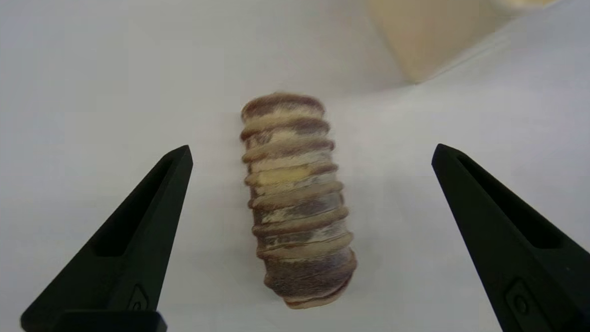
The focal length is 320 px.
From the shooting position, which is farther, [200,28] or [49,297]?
[200,28]

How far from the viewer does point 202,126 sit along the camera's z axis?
0.26 meters

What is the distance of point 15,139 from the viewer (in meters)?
0.26

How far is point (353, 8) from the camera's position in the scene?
25.9cm

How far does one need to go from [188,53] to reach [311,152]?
137mm

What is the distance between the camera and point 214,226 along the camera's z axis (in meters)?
0.26

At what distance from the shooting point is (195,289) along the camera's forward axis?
0.833 feet

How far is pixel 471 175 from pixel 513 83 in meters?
0.21

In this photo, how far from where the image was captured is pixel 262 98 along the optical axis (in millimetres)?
226

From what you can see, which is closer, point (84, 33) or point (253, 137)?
point (253, 137)

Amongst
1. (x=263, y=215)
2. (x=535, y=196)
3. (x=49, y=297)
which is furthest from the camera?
(x=535, y=196)

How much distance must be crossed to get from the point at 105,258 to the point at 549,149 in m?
0.30

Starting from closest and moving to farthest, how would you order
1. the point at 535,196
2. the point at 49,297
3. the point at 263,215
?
1. the point at 49,297
2. the point at 263,215
3. the point at 535,196

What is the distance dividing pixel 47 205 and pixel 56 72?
11.0 cm

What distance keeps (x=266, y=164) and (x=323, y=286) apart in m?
0.09

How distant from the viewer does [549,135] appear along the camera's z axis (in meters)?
0.25

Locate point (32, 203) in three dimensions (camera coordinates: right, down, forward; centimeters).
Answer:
(-21.6, 3.1, 26.0)

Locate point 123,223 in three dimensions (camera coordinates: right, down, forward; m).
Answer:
(-0.044, 0.015, 0.082)

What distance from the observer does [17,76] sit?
0.26 meters

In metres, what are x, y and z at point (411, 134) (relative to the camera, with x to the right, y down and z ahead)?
(0.092, -0.025, 0.255)

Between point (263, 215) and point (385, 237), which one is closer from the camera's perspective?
point (263, 215)

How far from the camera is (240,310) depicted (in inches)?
9.94
